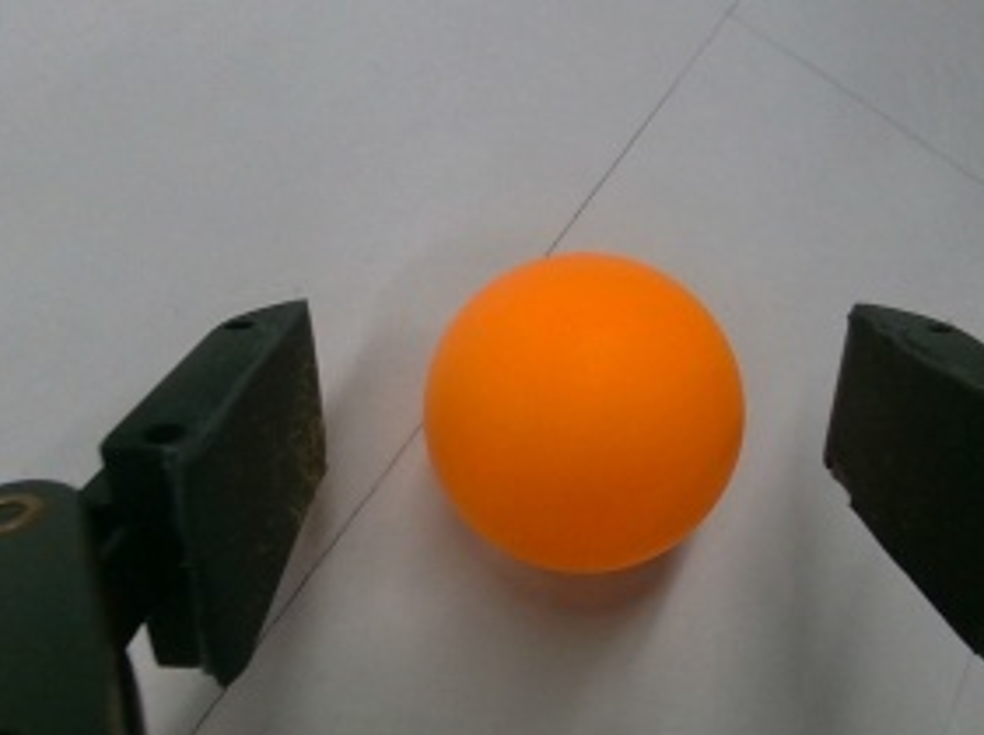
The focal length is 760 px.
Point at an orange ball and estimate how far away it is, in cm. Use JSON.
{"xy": [583, 386], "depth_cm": 8.0}
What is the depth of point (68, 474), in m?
0.103
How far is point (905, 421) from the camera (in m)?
0.085
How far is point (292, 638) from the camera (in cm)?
10.2
